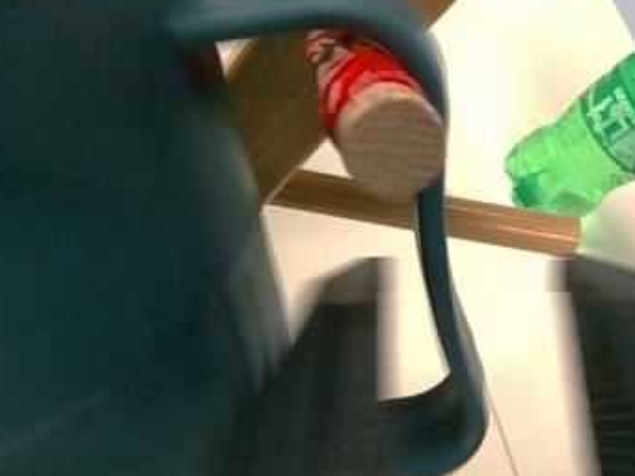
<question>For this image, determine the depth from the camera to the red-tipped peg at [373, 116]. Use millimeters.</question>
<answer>75 mm</answer>
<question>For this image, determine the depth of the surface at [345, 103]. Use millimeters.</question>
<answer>76 mm</answer>
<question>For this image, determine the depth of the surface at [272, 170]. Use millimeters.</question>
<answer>131 mm</answer>
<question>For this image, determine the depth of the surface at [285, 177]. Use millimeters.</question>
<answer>128 mm</answer>
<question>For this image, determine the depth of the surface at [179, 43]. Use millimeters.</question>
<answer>77 mm</answer>
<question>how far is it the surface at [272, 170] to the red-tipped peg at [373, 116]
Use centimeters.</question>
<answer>5.8 cm</answer>
